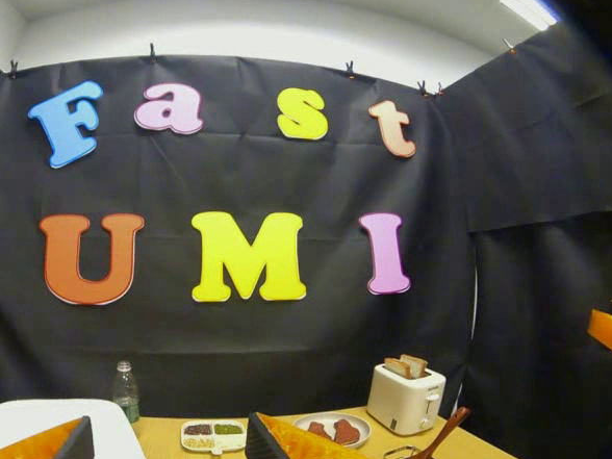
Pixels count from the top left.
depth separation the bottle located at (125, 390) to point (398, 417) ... 9.6 cm
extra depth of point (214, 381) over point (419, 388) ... 19.9 cm
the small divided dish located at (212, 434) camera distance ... 60.1 cm
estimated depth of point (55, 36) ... 92.8 cm
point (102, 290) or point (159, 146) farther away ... point (159, 146)
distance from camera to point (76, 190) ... 80.2 cm
